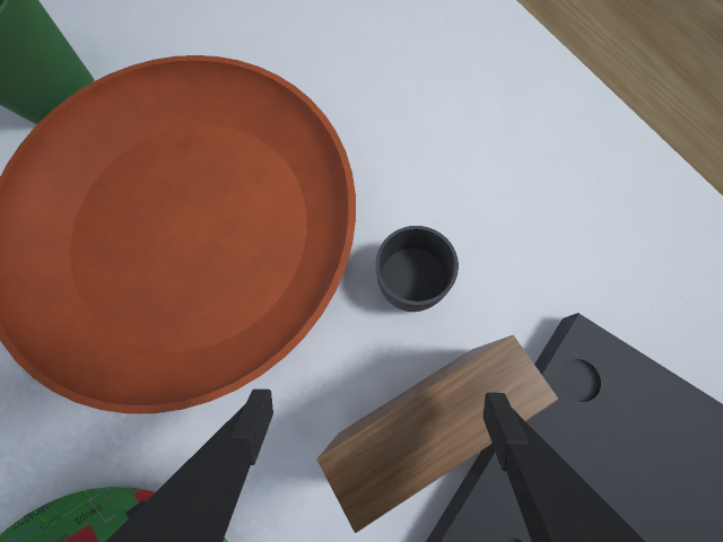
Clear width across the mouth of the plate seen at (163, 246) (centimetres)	23 cm
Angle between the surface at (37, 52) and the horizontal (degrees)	82°
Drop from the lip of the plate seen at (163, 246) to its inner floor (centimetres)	3 cm
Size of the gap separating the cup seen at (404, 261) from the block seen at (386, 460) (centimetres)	3 cm
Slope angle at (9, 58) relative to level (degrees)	82°
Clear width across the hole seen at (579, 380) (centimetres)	2 cm
